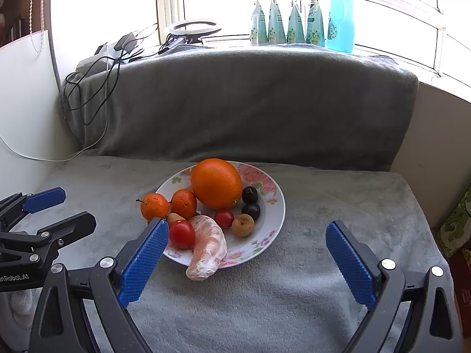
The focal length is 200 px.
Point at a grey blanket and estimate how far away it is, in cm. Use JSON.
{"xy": [276, 318], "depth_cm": 15.5}
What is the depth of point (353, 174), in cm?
32.1
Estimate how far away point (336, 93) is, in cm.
28.3
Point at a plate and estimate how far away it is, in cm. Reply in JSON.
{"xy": [243, 250], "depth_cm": 20.7}
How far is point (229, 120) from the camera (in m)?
0.34
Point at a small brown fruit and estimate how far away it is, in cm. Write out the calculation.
Position in the image: (243, 223)
Edges: (237, 235), (248, 214)
Apparent size = √((248 − 237)² + (235 − 214)²) = 24 px
Actual size ≈ 2.9 cm
Depth = focal length × actual size ÷ apparent size = 200 × 2.9 ÷ 24 = 24.2 cm
